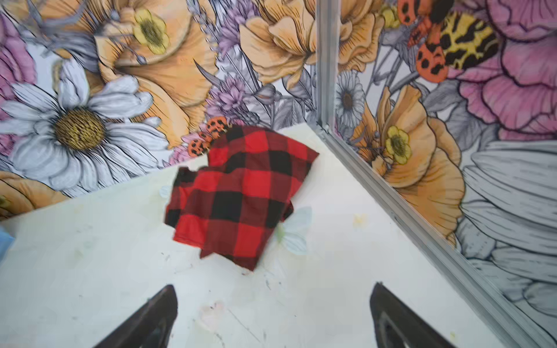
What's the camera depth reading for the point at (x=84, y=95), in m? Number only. 0.391
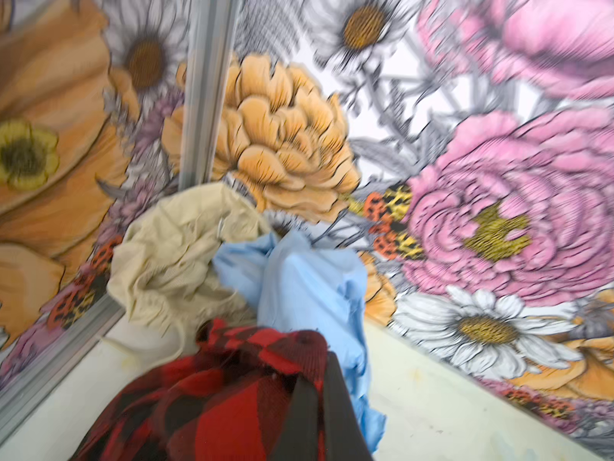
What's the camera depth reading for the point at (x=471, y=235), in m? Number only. 0.404
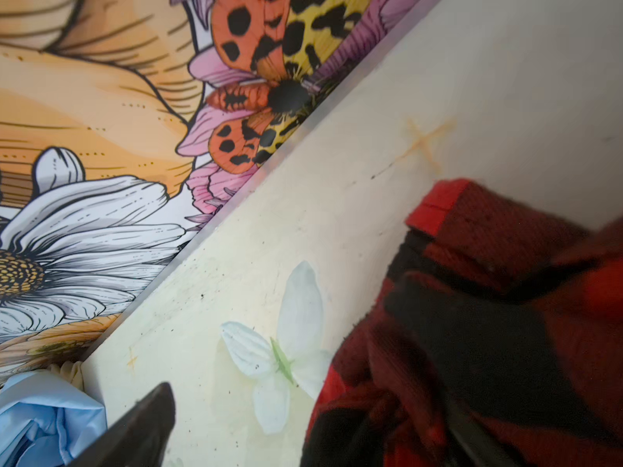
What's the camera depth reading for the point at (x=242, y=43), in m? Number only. 0.141
